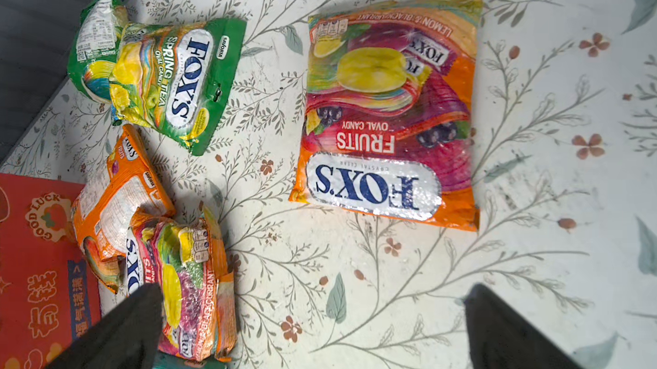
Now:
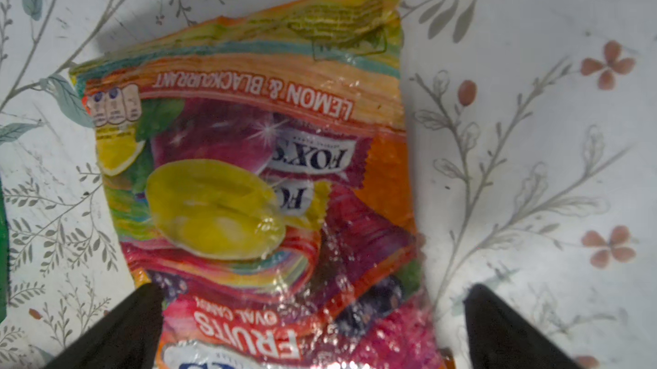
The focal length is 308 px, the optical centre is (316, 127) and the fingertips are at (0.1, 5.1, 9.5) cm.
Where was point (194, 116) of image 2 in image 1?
[375, 30]
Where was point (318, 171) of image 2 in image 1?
[428, 59]
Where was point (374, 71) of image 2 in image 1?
[465, 19]
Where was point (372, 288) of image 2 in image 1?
[440, 125]
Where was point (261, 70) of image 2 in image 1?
[413, 12]
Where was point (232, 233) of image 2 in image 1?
[379, 79]
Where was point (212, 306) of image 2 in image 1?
[353, 123]
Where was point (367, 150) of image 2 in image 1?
[453, 60]
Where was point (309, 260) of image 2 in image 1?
[412, 99]
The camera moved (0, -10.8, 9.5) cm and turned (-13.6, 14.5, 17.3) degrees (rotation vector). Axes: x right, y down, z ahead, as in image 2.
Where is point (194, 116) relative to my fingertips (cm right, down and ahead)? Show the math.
In image 1: (375, 30)
Lens distortion: small, but non-square pixels can throw off triangulation
Depth by eye ≈ 9.5 cm
Right of the camera = (x - centre x) × depth / focal length = (194 - 316) × 9.5 / 308 = -3.8 cm
Down from the camera = (y - centre y) × depth / focal length = (116 - 127) × 9.5 / 308 = -0.3 cm
Offset = (right, down, depth) - fingertips = (-3.8, -0.3, 9.5) - (0.1, 5.1, 9.5) = (-3.9, -5.4, 0.0) cm
Between the fingers? no
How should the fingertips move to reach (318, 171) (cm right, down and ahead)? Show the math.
In image 1: (428, 59)
Lens distortion: small
Corrected for the turn = (428, 59) rotated by (13.6, -14.5, -17.3) degrees = (316, -38)
Parallax in y = -38 - 171 = -209 px
Pixels from centre = -38 - 127 = -165 px
Depth = (focal length × move down - pixels from centre × move ahead) / parallax = (308 × (-10.8) - (-165) × 9.5) / (-209) = (-3326.4 - (-1567.5)) / (-209) = -1758.9 / (-209) = 8.4 cm
Right of the camera = (x - centre x) × depth / focal length = (318 - 316) × 8.4 / 308 = 0.1 cm
Down from the camera = (y - centre y) × depth / focal length = (171 - 127) × 8.4 / 308 = 1.2 cm
Offset = (right, down, depth) - fingertips = (0.1, 1.2, 8.4) - (0.1, 5.1, 9.5) = (0.0, -3.9, -1.1) cm
Between the fingers? no
